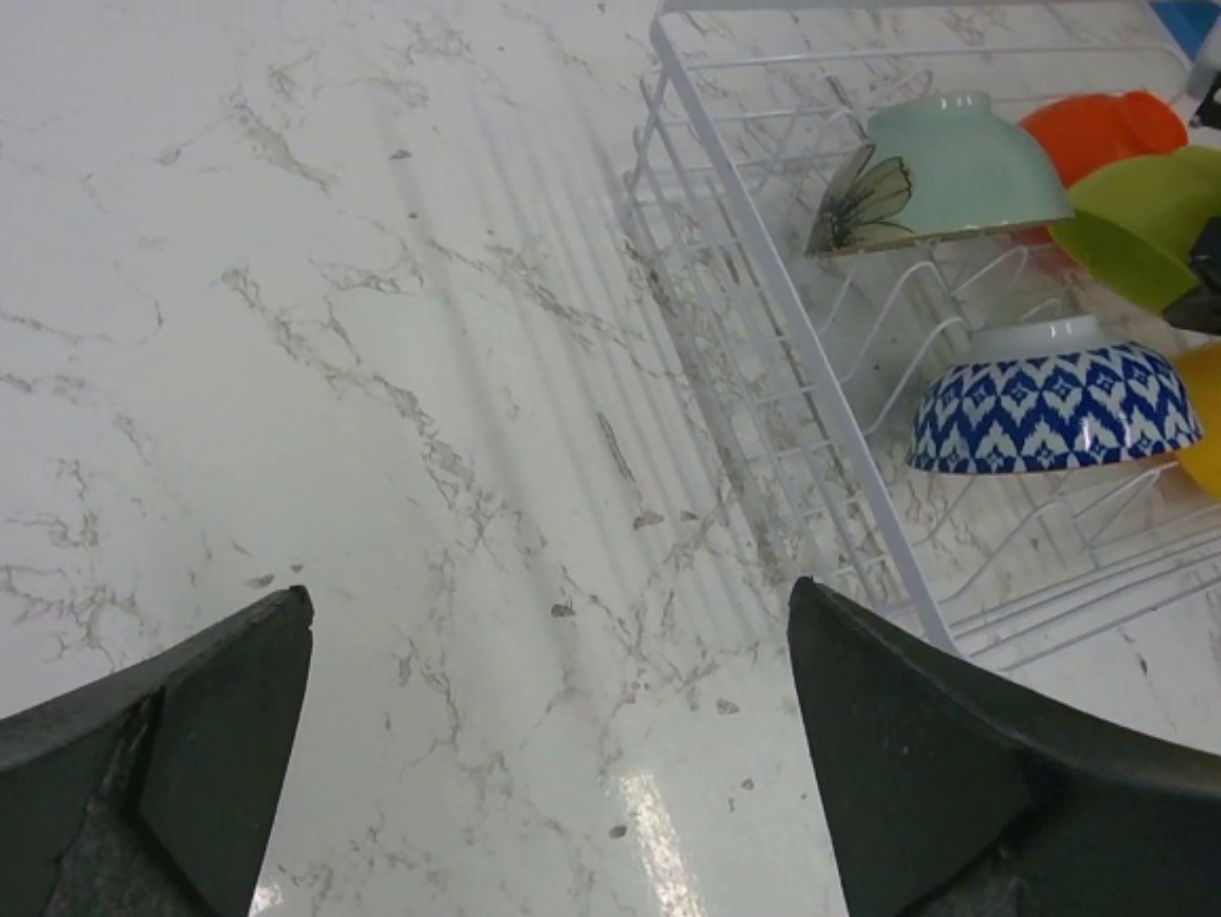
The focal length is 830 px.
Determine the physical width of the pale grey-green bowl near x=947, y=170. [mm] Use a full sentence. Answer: In reality, the pale grey-green bowl near x=947, y=170 is 94 millimetres wide.
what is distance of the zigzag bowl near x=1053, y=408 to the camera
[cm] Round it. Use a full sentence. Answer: From where the picture was taken, the zigzag bowl near x=1053, y=408 is about 32 centimetres away.
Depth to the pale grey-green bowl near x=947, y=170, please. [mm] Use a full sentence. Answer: From the viewpoint of this photo, the pale grey-green bowl near x=947, y=170 is 358 millimetres away.
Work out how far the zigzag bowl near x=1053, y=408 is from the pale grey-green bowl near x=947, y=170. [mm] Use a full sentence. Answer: The estimated distance from the pale grey-green bowl near x=947, y=170 to the zigzag bowl near x=1053, y=408 is 116 millimetres.
